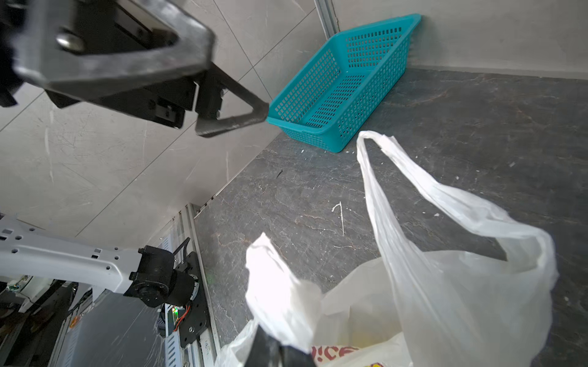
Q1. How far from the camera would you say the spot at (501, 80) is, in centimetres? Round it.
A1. 38 centimetres

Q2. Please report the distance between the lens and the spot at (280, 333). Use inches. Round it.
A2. 3 inches

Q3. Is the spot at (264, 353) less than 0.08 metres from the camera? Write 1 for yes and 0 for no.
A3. 1

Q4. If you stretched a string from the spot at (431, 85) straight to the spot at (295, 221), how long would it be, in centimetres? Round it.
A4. 42 centimetres

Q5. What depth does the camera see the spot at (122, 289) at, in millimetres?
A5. 361 millimetres

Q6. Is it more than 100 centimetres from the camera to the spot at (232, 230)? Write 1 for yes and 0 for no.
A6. 0

